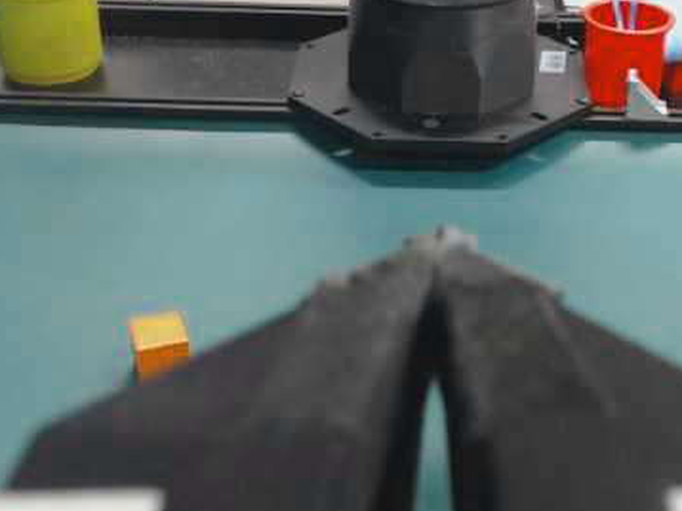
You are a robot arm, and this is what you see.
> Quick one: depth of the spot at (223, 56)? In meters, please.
The camera is 0.910 meters from the spot at (223, 56).
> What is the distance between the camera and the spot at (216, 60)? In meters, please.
Depth: 0.902 meters.
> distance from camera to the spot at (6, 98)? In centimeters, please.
Approximately 82.8 centimeters.
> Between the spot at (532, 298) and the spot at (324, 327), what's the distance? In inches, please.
It comes to 0.7 inches.
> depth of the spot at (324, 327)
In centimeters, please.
Roughly 8.9 centimeters from the viewpoint.
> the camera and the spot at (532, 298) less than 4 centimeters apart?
No.
